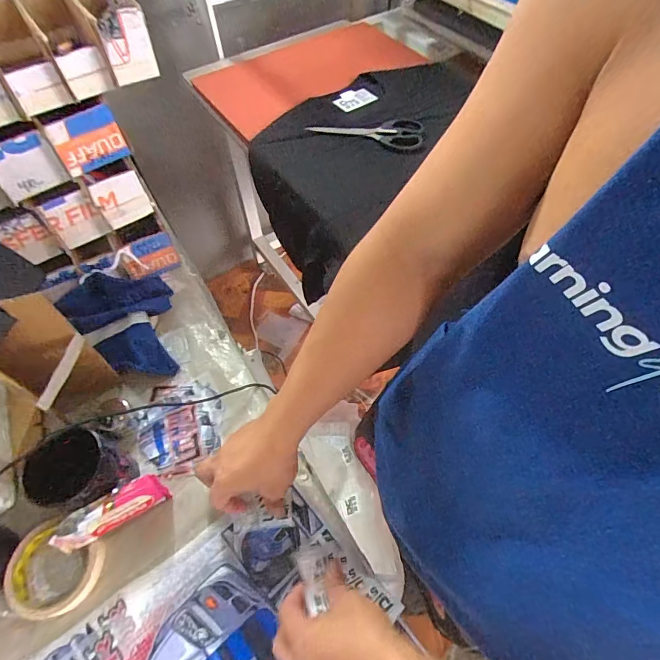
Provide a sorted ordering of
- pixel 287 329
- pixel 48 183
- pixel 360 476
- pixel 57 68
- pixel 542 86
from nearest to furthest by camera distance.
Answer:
pixel 542 86, pixel 57 68, pixel 48 183, pixel 360 476, pixel 287 329

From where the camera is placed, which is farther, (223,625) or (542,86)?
(223,625)

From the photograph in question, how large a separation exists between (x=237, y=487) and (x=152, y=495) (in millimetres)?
120

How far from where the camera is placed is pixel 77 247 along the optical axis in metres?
0.605

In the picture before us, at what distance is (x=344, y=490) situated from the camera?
0.823 m

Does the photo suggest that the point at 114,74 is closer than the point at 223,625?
No

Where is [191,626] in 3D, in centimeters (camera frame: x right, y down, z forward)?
(-14.3, 30.5, 42.1)

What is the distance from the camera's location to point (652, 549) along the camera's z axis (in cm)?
19.2

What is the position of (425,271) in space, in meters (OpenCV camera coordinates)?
(0.074, -0.045, 0.314)

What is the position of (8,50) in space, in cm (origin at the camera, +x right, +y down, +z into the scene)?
(-44.9, -39.1, 57.2)

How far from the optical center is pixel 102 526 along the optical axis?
0.447m

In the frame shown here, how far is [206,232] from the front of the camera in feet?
5.435

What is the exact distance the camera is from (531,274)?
0.688ft

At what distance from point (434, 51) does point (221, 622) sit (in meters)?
1.223

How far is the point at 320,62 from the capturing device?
2.981 feet

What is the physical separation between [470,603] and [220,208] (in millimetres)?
1425

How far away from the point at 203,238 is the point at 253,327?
0.439 metres

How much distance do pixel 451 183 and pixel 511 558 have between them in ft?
0.879

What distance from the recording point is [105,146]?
0.564 meters

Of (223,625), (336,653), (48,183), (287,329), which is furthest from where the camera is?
(287,329)

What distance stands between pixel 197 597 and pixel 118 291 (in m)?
0.414

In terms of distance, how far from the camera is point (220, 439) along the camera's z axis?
1.723 feet
